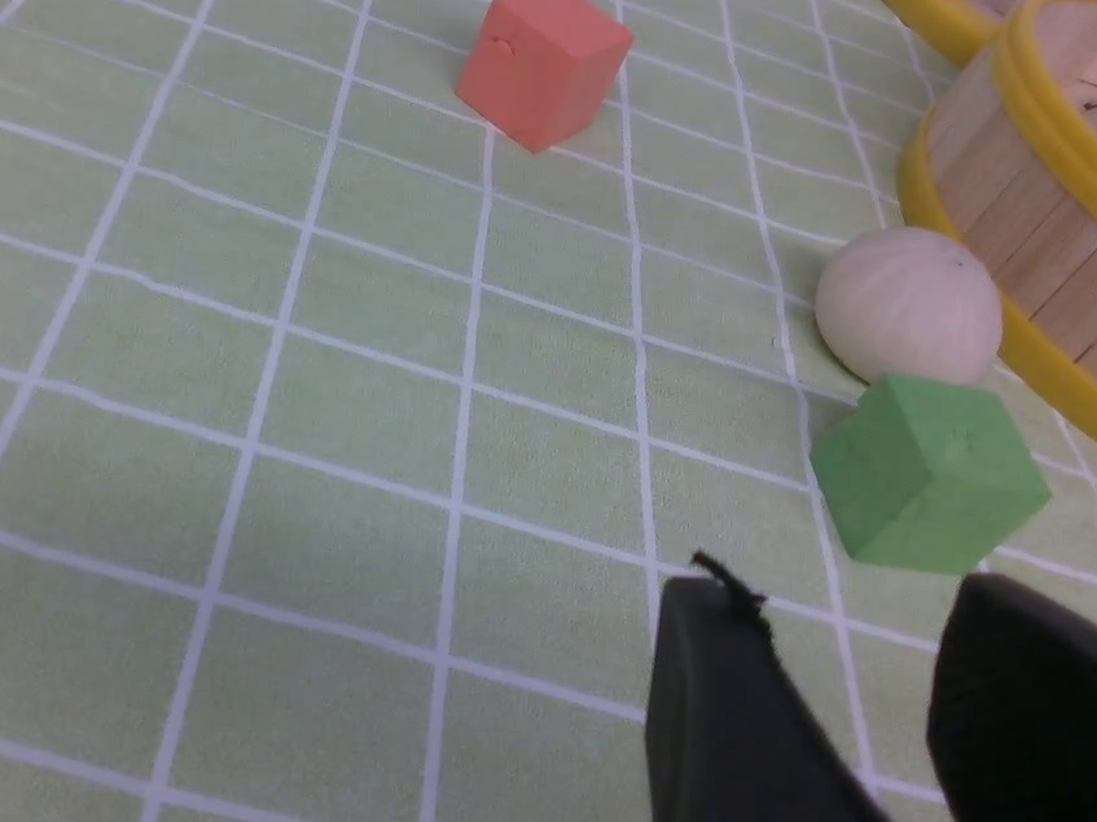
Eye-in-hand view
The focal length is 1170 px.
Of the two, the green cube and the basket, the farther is the basket.
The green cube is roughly 5.3 cm across.
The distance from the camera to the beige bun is 32.0 cm.
